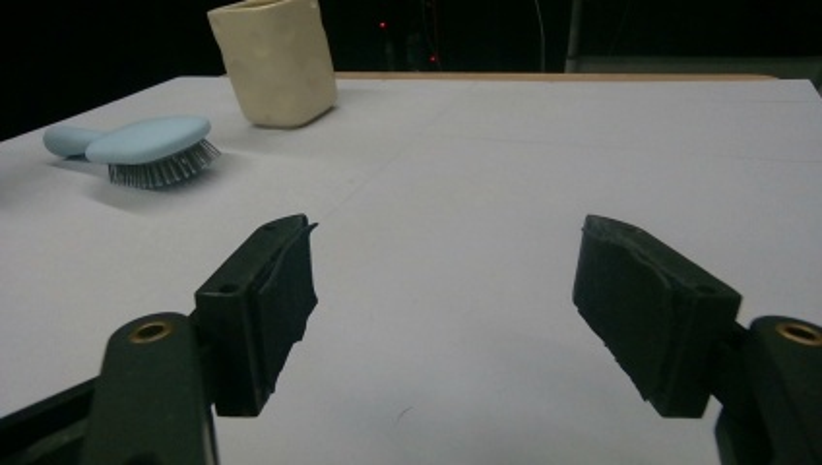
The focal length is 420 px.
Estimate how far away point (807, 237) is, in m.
0.197
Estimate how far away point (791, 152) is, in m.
0.258
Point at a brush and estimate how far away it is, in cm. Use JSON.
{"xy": [156, 152], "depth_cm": 29.6}
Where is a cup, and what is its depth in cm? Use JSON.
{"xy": [270, 33], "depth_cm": 35.4}
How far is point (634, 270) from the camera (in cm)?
8.0
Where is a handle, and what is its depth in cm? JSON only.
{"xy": [66, 140], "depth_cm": 39.4}
